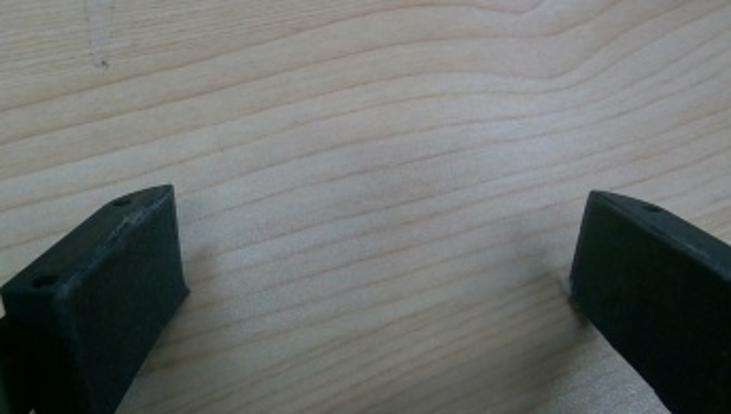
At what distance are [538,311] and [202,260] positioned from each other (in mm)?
74

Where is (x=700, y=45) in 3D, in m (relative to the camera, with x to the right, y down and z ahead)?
(0.096, -0.047, 0.138)

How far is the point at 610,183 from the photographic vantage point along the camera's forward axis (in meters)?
0.116

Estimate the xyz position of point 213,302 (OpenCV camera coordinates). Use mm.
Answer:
(-33, 20, 97)

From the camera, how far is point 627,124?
0.124 meters

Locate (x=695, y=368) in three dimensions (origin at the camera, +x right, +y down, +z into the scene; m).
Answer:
(0.047, 0.023, 0.069)

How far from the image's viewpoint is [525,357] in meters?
0.097

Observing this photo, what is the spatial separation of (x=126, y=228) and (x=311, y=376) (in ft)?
0.153

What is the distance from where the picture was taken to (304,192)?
0.109 m

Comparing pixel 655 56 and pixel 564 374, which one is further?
pixel 655 56

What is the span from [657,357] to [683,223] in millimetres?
22

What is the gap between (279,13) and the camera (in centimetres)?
13.3

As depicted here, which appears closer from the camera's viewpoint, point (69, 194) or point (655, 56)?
point (69, 194)

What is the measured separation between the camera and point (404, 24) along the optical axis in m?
0.134

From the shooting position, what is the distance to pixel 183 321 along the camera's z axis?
9.5 cm

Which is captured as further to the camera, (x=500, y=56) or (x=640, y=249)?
(x=500, y=56)

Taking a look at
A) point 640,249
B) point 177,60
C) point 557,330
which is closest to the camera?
point 640,249

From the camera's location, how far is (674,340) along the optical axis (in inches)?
2.83

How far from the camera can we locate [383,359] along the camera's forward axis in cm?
9.5

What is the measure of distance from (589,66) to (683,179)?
0.038 meters

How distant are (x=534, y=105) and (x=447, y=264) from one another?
2.04 inches

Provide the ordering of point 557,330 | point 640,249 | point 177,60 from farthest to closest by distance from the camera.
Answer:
point 177,60 > point 557,330 > point 640,249

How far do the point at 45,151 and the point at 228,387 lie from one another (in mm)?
74
